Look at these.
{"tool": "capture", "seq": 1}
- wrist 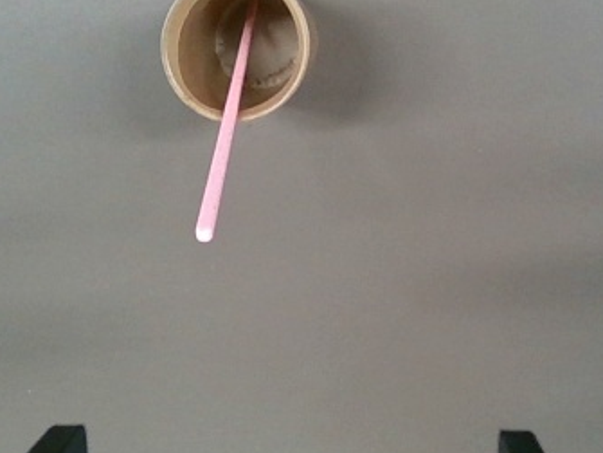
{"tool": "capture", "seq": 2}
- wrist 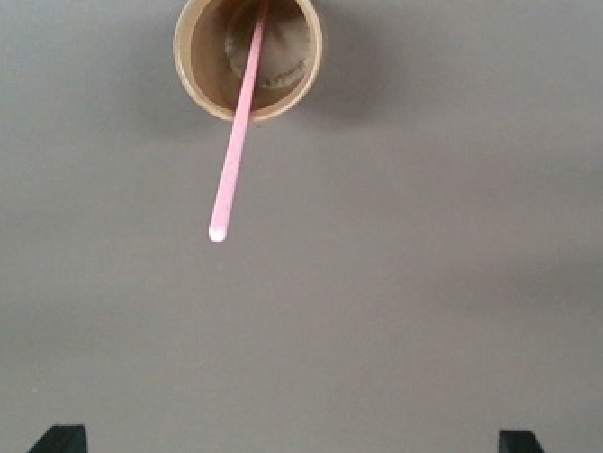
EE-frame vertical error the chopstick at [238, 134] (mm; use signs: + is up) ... 65
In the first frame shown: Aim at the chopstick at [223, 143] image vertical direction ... up
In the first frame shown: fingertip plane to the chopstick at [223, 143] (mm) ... 200
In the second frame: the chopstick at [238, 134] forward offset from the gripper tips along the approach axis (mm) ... 208
